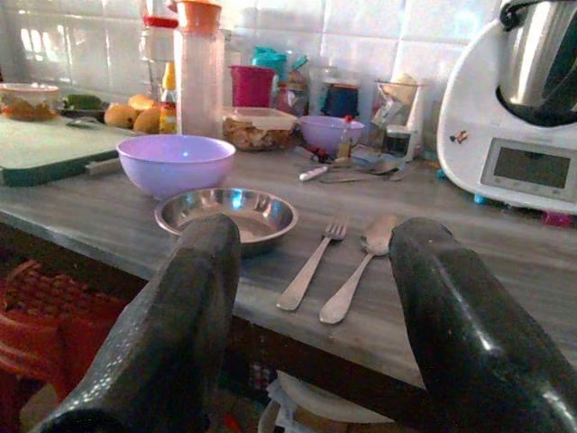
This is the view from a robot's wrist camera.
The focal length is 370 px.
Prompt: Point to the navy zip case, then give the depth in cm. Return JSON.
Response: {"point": null, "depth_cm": null}

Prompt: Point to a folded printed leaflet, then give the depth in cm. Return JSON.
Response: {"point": null, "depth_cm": null}

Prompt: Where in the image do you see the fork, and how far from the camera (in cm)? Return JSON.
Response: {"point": [311, 266], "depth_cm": 32.6}

